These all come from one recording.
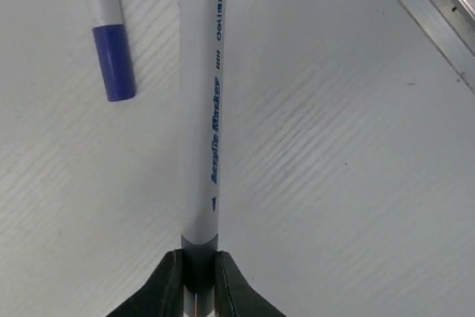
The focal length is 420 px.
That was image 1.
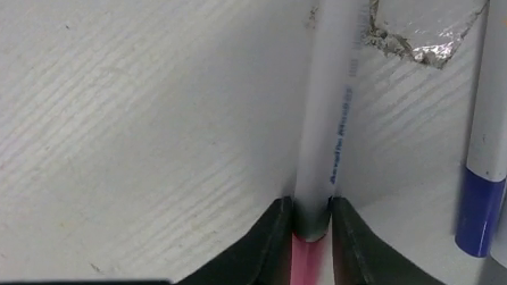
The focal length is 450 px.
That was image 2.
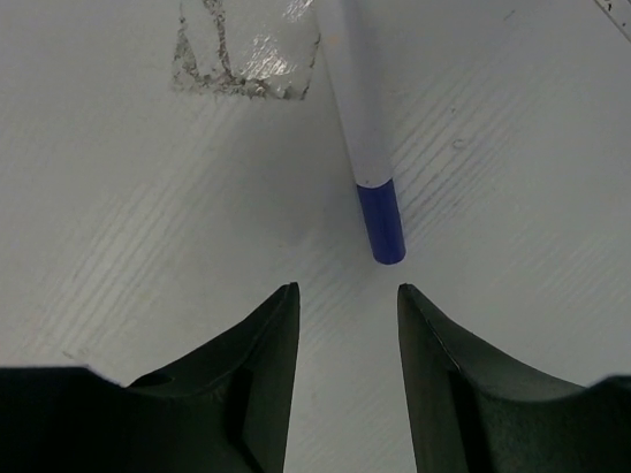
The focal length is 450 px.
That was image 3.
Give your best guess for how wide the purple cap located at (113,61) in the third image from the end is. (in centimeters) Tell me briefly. Around 1.4 centimeters across.
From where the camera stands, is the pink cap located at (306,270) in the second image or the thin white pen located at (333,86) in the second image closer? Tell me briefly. The nearer one is the thin white pen.
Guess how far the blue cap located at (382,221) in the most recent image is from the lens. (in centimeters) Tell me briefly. Close to 15.9 centimeters.
